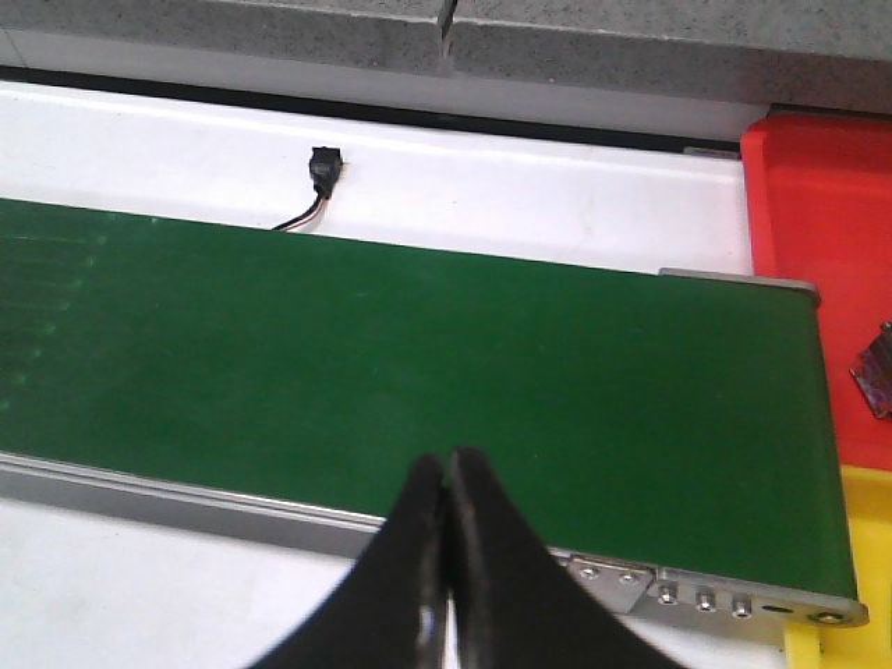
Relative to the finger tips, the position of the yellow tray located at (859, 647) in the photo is lower.
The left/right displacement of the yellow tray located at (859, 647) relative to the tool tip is 7 inches to the right.
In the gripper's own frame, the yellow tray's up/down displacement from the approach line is 7 inches down.
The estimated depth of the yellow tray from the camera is 12 inches.
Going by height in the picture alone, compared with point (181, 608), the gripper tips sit higher.
